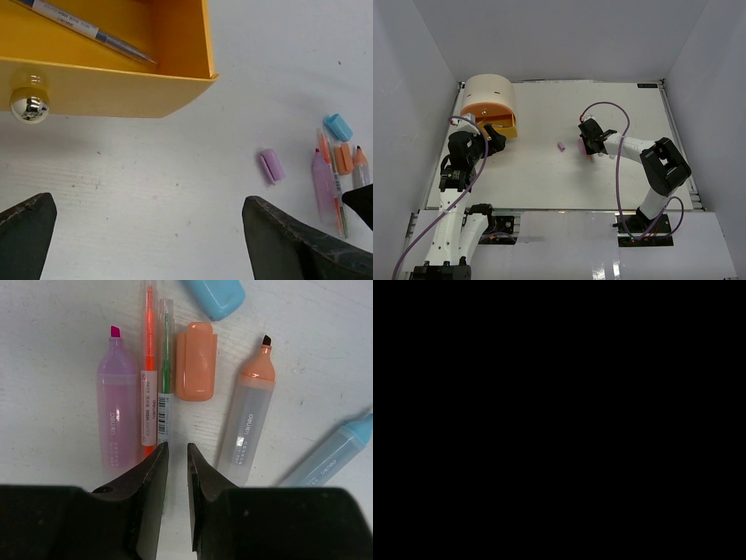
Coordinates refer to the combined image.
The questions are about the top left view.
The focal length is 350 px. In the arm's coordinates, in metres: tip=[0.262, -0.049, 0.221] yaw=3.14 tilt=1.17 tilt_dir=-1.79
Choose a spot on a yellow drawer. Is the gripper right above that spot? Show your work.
Yellow drawer: pixel (105, 91)
Going straight down, the gripper lands at: (60, 226)
Offset right in the image: about -0.004 m
Offset up in the image: about 0.075 m
Image right, in the arm's axes = (cos(yaw), sin(yaw)) = (cos(3.14), sin(3.14)) = (-1.000, 0.002)
Image up, in the arm's axes = (-sin(yaw), cos(yaw)) = (-0.002, -1.000)
Move = offset right * image right + offset up * image up = -0.004 * (-1.000, 0.002) + 0.075 * (-0.002, -1.000) = (0.004, -0.075) m
Target = tip + move = (0.262, -0.049) + (0.004, -0.075) = (0.266, -0.124) m
Length of the move = sqrt(0.004^2 + (-0.075)^2) = 0.075 m
Lined up (within 0.02 m)? 0.075 >= 0.02, so no
